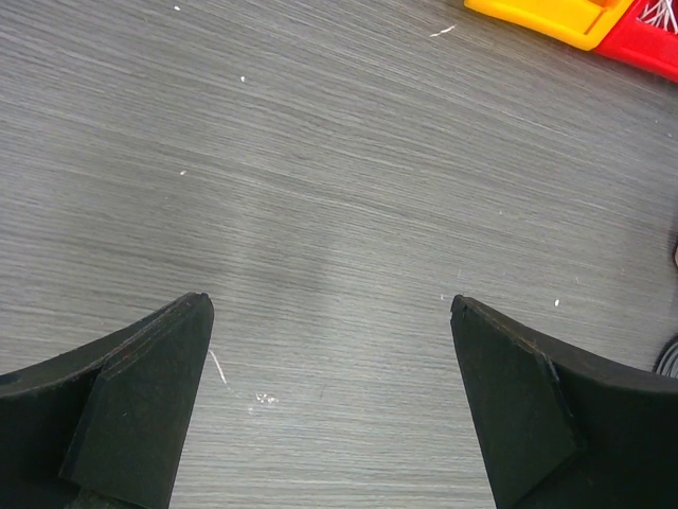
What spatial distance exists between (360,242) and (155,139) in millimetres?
148

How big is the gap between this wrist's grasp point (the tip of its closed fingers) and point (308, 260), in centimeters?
13.7

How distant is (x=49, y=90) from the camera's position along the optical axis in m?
0.23

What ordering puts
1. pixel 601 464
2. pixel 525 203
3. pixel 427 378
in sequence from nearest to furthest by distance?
pixel 601 464
pixel 427 378
pixel 525 203

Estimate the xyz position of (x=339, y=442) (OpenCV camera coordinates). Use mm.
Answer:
(0, 131, 293)

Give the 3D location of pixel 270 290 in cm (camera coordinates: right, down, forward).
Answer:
(-4.6, 2.2, 27.6)

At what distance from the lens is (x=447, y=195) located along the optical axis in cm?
31.7

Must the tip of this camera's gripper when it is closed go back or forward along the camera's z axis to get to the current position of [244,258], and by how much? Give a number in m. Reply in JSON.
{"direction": "forward", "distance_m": 0.121}

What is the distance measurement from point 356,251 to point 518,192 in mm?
149

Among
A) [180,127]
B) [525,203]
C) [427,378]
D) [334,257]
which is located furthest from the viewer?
[525,203]

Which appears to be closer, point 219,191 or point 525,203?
point 219,191

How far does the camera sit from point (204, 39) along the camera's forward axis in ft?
0.85

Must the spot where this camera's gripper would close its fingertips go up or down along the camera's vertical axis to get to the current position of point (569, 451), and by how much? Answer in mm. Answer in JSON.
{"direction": "down", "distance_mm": 17}

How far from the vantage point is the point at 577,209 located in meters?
0.36

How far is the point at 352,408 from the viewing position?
295 millimetres

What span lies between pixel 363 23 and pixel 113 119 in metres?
0.18

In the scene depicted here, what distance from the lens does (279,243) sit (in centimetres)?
27.7

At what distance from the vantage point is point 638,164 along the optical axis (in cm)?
38.0

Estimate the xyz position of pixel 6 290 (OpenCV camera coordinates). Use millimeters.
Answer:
(-186, 19, 230)

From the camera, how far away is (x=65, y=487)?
72 mm

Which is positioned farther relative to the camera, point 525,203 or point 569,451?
point 525,203

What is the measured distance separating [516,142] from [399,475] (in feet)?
0.91

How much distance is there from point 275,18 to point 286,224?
13.7 centimetres

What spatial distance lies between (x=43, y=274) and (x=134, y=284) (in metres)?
0.05

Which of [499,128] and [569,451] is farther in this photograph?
[499,128]

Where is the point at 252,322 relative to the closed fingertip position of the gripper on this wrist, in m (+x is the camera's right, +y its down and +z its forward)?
(-0.054, 0.025, 0.123)

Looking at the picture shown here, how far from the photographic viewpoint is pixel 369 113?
0.30 metres
